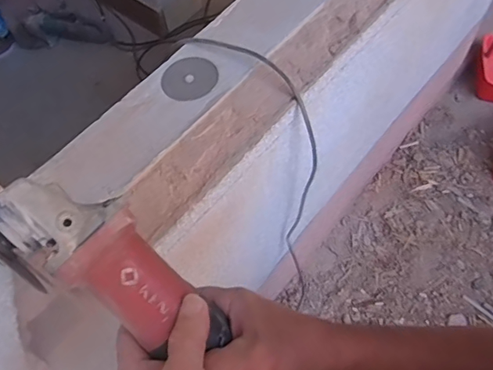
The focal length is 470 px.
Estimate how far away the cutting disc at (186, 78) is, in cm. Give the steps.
Edges: (161, 78), (218, 78)
True size ≈ 9.1 cm
Apparent size = 218 - 161 = 57 px
Distance = focal length · true size / apparent size = 470 · 9.1 / 57 = 75.0 cm
